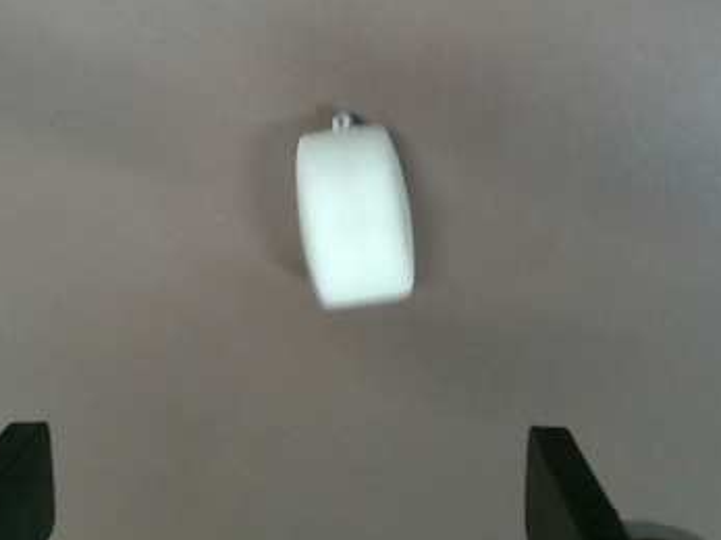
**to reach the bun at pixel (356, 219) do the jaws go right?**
Yes.

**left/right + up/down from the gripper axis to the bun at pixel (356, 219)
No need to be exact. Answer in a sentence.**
The in-plane displacement from the gripper axis to the bun at pixel (356, 219) amounts to 2 cm right and 4 cm up.

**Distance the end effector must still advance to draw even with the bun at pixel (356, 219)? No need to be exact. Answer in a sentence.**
Measured along the approach axis, the fingertips are short of the bun at pixel (356, 219) by 11 cm.

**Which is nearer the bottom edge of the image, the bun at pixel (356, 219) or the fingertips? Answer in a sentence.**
The fingertips are closer to the bottom edge than the bun at pixel (356, 219).

